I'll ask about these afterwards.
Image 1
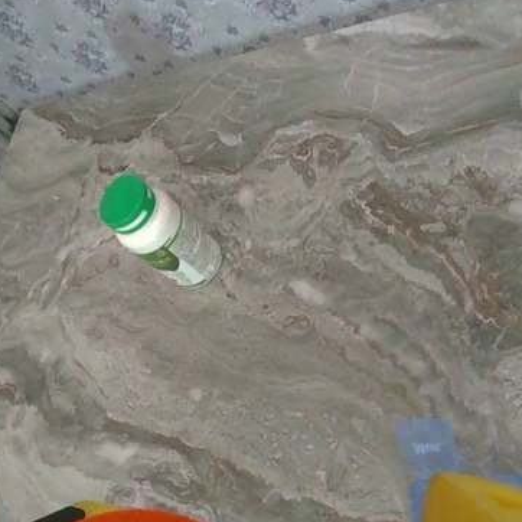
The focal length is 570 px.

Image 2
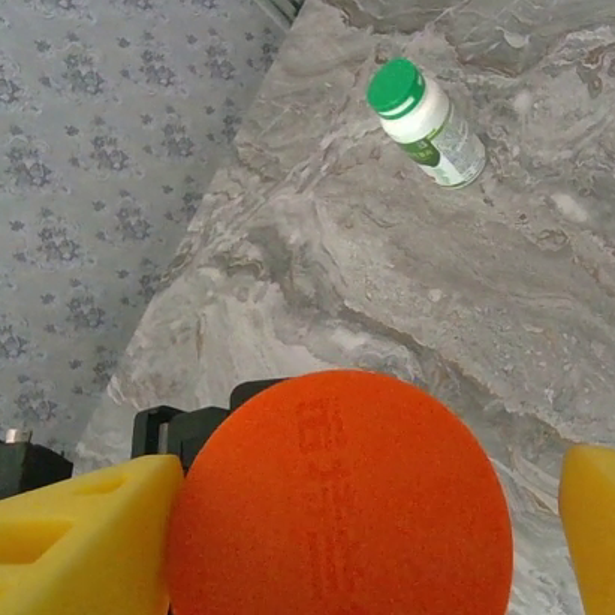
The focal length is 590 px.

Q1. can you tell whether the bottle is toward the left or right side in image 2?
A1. Right

